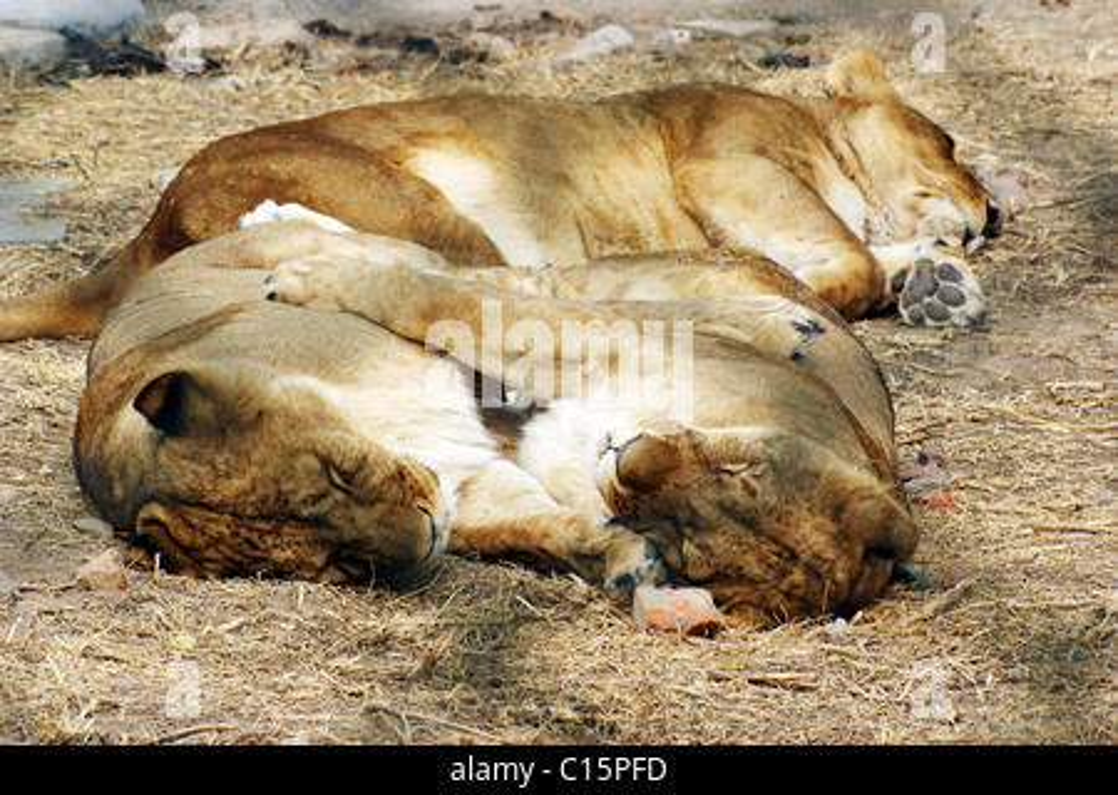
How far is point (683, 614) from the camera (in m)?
5.707
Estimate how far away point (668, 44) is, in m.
16.547
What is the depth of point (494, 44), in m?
16.453
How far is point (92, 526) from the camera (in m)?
6.422
